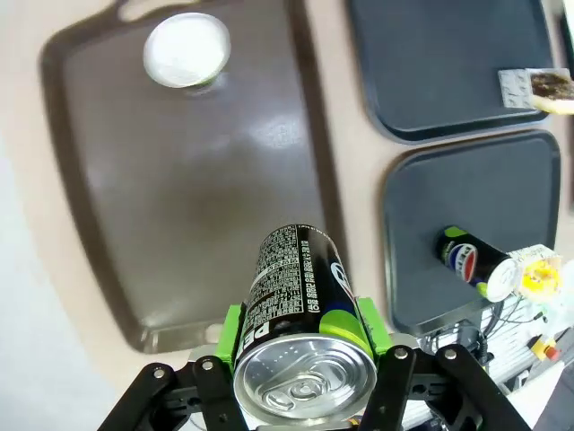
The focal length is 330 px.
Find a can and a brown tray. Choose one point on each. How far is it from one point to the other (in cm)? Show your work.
Can: pixel (306, 370), depth ≈ 10.0 cm
Brown tray: pixel (180, 177), depth ≈ 32.6 cm
Gap across the image ≈ 15.0 cm
Depth gap = 32.6 - 10.0 = 22.6 cm
Straight-line distance = √(gap across the image² + depth gap²) = √(15.0² + 22.6²) = 27.1 cm
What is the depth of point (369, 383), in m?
0.102
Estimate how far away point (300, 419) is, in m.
0.104
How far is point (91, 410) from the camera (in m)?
0.429
